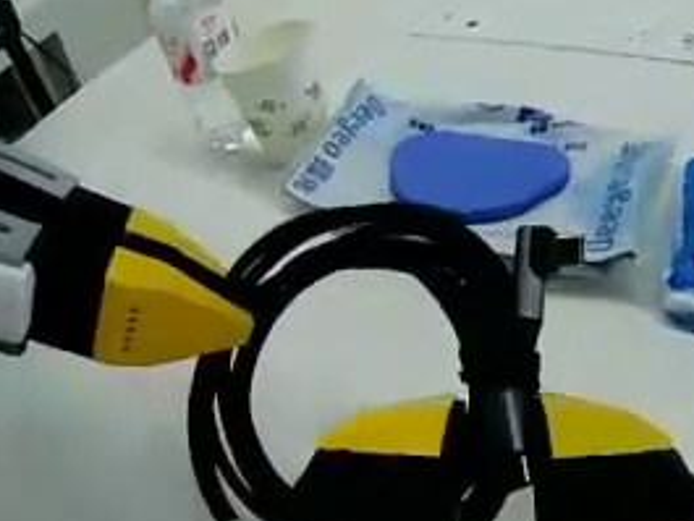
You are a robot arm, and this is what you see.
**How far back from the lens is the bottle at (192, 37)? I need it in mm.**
~378 mm.

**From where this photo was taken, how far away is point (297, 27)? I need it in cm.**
~37.3 cm.

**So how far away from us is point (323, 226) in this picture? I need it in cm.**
~17.4 cm.

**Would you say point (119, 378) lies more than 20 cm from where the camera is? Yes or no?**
Yes.

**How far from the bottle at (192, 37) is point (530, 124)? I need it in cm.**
~25.3 cm.

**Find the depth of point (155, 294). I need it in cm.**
~15.1 cm.

